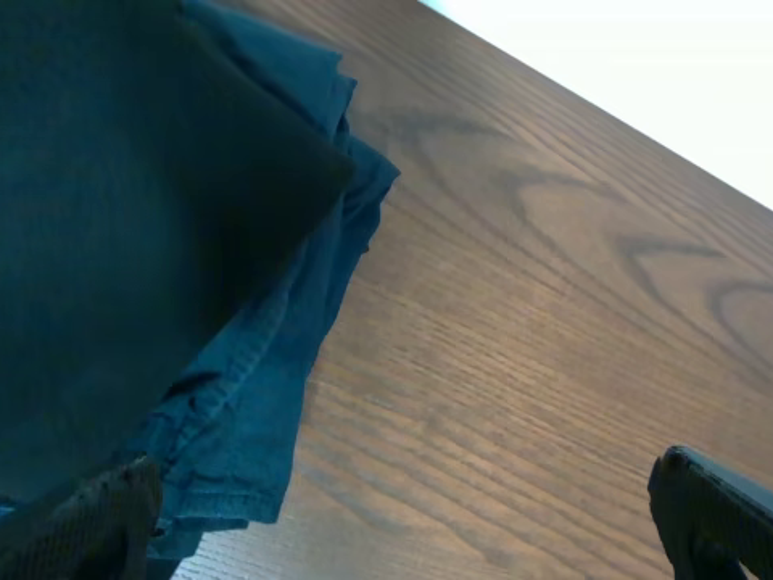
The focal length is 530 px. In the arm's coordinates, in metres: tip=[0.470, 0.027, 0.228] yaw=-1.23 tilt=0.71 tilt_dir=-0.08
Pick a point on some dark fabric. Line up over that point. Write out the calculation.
Dark fabric: at (105, 168)
Where the gripper would land: (293, 420)
Error right in the picture ≈ -0.076 m
Error up in the picture ≈ 0.090 m
Picture right, in the arm's axes = (cos(yaw), sin(yaw)) = (cos(-1.23), sin(-1.23)) = (0.334, -0.942)
Picture up, in the arm's axes = (-sin(yaw), cos(yaw)) = (0.942, 0.334)
Move = error right × picture right + error up × picture up = -0.076 × (0.334, -0.942) + 0.090 × (0.942, 0.334) = (0.059, 0.102) m
Target = tip + move = (0.470, 0.027) + (0.059, 0.102) = (0.529, 0.129) m
Distance to move = √(0.059² + 0.102²) = 0.118 m
Lined up already (within 0.02 m)? 0.118 ≥ 0.02, so no
